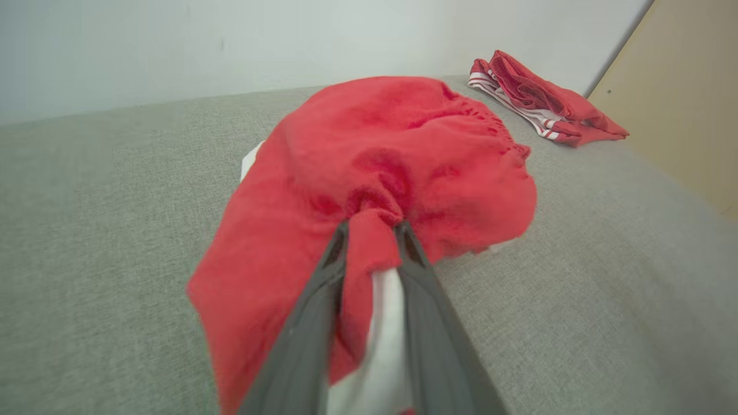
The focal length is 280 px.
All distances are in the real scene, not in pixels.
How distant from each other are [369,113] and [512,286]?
0.14 meters

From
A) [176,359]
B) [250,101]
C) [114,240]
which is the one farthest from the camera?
[250,101]

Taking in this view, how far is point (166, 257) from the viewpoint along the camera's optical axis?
139 millimetres

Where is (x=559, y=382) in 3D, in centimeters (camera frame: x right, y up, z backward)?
(10.3, -8.7, -14.7)

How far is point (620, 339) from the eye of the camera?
0.575ft

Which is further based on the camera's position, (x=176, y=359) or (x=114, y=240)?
(x=114, y=240)

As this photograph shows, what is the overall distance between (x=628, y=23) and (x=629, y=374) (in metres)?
1.23

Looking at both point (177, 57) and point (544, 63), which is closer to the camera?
point (177, 57)

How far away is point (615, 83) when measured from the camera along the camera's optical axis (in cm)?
88.5

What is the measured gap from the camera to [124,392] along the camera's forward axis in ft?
0.33

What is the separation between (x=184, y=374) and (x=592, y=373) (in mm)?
209

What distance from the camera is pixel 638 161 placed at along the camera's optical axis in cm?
38.3

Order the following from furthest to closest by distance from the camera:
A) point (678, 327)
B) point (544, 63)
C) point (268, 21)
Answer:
point (544, 63), point (268, 21), point (678, 327)

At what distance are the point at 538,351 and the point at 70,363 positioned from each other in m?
0.22

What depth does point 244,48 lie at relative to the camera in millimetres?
395

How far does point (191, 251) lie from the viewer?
0.14m

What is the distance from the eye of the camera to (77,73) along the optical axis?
316 mm

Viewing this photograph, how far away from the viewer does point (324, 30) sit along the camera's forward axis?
435mm

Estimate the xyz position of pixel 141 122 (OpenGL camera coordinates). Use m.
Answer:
(-0.179, 0.079, -0.216)

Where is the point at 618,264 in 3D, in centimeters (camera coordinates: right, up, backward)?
(20.4, -3.5, -22.1)

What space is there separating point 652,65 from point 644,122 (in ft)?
0.54

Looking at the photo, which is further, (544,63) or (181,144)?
(544,63)

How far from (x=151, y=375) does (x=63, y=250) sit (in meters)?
0.08
